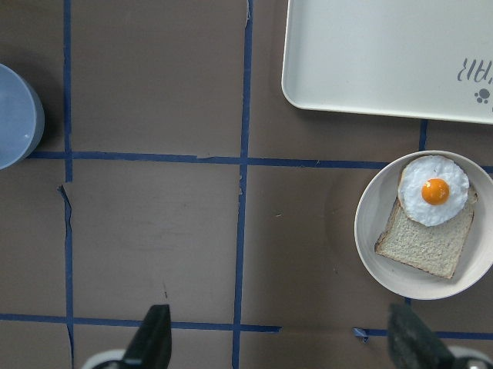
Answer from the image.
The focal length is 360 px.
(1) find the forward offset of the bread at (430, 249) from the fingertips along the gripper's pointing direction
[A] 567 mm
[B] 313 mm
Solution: [B]
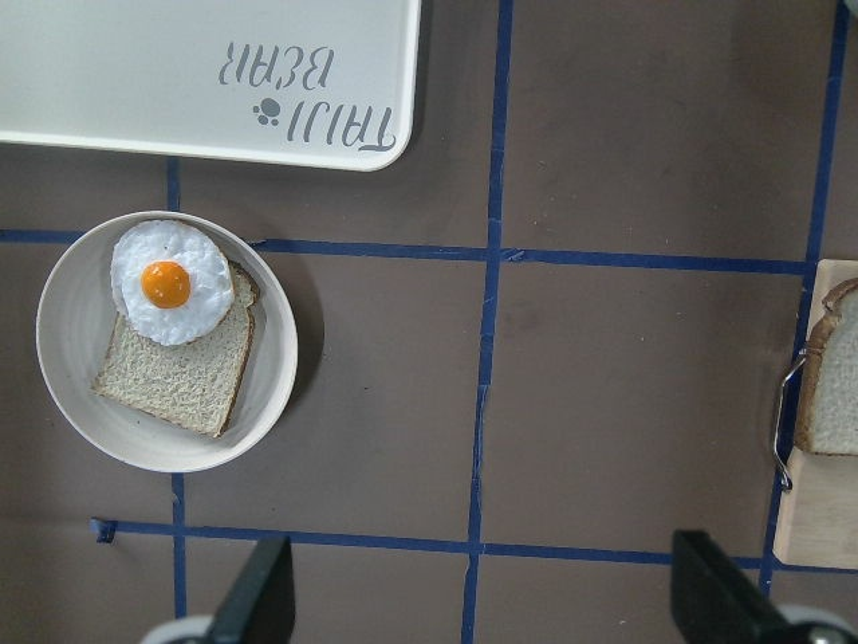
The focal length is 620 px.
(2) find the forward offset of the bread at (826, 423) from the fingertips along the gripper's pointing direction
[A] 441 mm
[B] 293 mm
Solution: [B]
